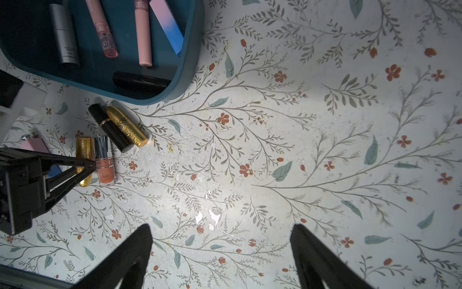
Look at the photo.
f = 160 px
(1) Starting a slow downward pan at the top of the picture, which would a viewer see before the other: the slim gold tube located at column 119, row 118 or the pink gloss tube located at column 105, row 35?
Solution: the pink gloss tube
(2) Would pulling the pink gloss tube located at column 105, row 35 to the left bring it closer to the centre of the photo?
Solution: no
